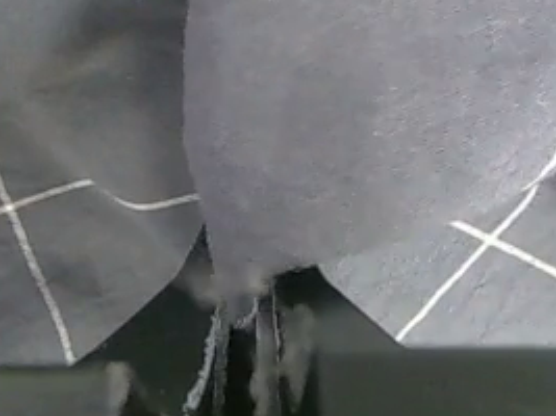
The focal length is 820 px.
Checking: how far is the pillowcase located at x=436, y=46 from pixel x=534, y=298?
95 millimetres

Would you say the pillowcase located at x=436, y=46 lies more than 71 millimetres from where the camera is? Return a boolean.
true

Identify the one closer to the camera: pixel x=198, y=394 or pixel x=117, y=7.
pixel x=198, y=394

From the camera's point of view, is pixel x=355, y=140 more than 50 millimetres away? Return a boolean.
true

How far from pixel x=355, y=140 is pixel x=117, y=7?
56 millimetres

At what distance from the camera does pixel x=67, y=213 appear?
188 millimetres

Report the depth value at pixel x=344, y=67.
102 millimetres

